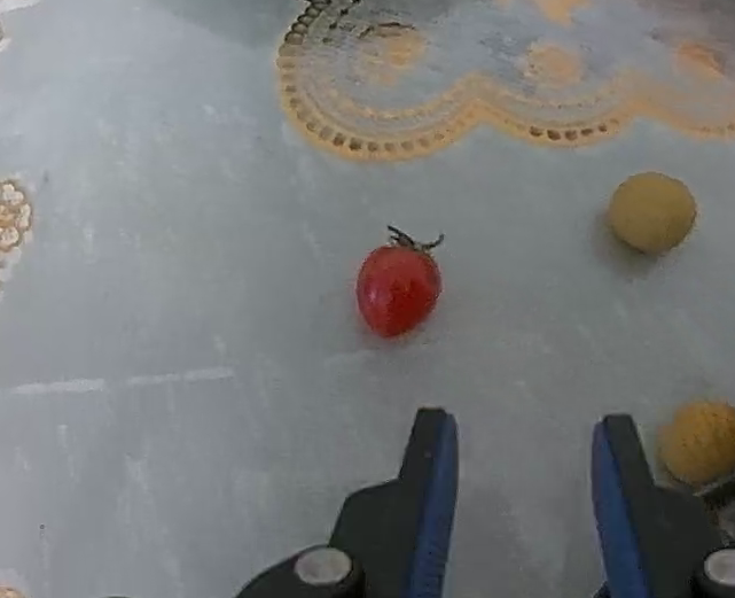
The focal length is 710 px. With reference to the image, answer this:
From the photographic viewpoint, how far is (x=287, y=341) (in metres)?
0.195

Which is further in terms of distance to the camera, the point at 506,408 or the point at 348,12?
the point at 348,12

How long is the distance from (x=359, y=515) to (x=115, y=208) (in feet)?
0.483

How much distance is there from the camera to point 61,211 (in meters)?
0.207

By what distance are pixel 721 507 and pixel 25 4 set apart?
0.962 feet

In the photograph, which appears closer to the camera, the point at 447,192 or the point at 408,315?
the point at 408,315

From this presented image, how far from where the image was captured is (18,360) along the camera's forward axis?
0.191m

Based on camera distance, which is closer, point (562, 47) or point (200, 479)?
point (200, 479)

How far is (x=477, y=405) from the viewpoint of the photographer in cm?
18.9

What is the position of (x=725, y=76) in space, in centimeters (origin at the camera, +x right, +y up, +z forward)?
(13.4, 8.5, 23.1)

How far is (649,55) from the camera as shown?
23.3cm

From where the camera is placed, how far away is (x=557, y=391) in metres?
0.191

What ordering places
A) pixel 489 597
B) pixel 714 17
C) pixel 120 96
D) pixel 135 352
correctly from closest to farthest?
pixel 489 597 → pixel 135 352 → pixel 120 96 → pixel 714 17

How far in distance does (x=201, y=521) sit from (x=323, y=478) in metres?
0.036

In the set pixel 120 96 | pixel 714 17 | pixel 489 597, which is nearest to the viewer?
pixel 489 597

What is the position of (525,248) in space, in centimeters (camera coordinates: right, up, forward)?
(4.7, 1.5, 20.6)

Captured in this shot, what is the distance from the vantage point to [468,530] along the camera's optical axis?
178 millimetres

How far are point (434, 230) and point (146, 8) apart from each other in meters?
0.136

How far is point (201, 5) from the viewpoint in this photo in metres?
0.235

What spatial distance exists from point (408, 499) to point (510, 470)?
94mm

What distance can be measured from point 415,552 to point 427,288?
0.104m

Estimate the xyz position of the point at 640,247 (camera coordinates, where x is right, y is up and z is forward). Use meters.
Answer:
(0.080, 0.015, 0.194)

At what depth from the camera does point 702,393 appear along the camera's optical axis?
0.625ft
